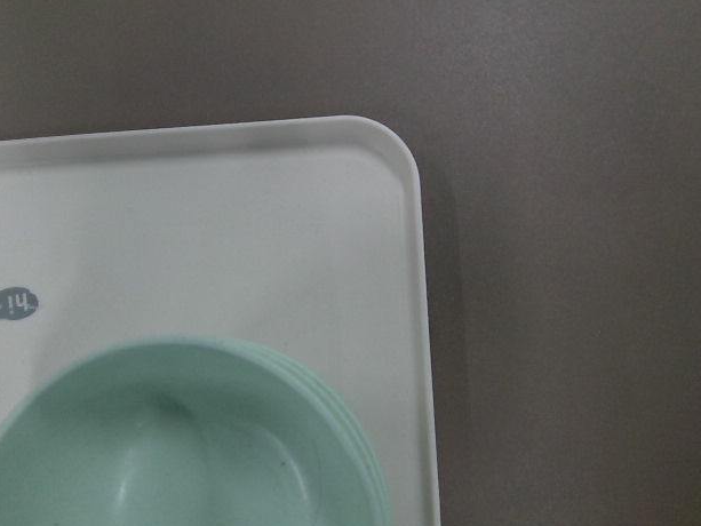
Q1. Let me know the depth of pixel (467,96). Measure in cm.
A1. about 25.5 centimetres

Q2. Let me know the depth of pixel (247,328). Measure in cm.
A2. about 24.8 centimetres

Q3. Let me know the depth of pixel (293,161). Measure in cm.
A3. about 25.7 centimetres

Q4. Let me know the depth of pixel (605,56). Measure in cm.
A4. about 25.2 centimetres

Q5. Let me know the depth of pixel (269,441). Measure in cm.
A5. about 21.8 centimetres

